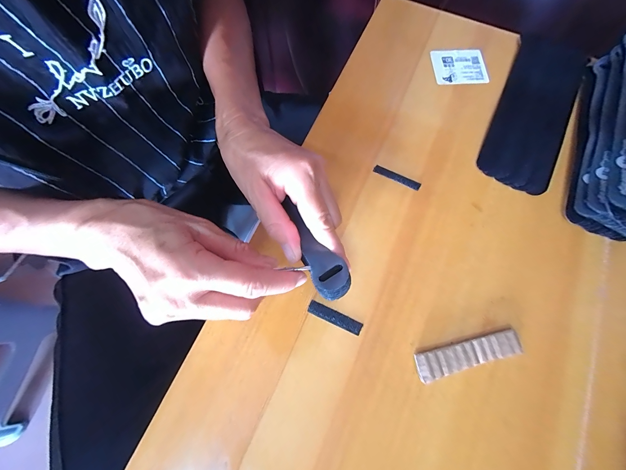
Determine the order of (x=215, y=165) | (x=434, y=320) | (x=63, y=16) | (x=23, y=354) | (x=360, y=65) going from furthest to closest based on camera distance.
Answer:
(x=23, y=354)
(x=215, y=165)
(x=360, y=65)
(x=434, y=320)
(x=63, y=16)

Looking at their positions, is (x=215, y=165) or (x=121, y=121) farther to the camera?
(x=215, y=165)

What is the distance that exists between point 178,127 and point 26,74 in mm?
117

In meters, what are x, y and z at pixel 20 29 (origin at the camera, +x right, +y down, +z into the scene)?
(-0.153, -0.108, 0.140)

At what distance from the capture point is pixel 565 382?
212mm

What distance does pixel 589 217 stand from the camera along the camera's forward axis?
0.23 meters

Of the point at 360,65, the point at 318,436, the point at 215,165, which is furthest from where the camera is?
the point at 215,165

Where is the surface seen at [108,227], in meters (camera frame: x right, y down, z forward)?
(-0.134, -0.005, 0.174)

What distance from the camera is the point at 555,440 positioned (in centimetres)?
20.2

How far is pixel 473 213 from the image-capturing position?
250mm

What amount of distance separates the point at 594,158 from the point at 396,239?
205mm

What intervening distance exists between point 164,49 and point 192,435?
29.6 cm

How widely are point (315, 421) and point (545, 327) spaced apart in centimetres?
20.2

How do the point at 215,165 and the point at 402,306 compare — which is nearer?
the point at 402,306

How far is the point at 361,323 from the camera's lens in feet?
0.73

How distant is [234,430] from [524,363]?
0.23m

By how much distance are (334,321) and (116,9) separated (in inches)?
10.26

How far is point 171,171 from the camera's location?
27.9cm

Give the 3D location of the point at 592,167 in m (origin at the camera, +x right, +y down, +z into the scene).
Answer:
(0.263, -0.063, 0.251)

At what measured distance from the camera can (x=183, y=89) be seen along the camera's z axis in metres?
0.27

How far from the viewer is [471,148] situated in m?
0.27

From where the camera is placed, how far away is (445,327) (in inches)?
8.64

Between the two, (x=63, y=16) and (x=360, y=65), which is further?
(x=360, y=65)
